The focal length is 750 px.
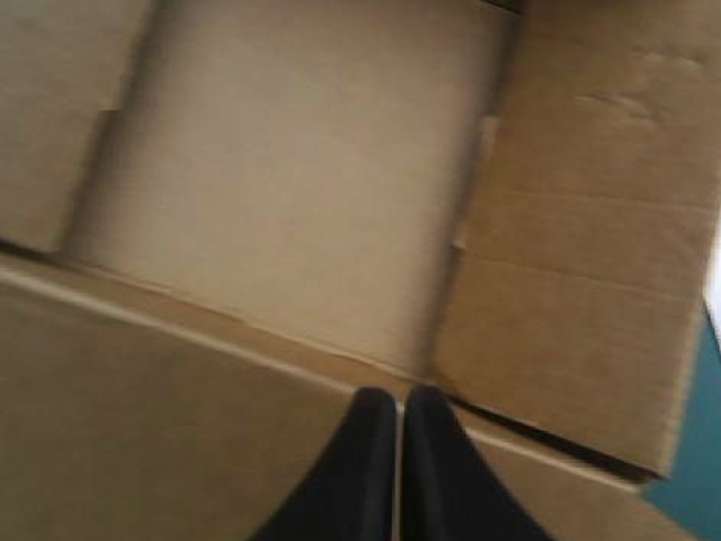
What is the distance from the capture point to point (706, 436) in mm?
339

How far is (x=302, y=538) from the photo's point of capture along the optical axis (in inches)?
3.08

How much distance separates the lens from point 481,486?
0.293 ft

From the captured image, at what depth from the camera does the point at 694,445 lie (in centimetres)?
33.7

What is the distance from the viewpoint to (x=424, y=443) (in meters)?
0.10

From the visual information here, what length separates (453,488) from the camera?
0.291 ft

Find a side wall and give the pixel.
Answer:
[591, 218]

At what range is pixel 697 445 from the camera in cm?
33.7

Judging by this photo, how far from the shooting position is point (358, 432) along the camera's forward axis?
10.2cm
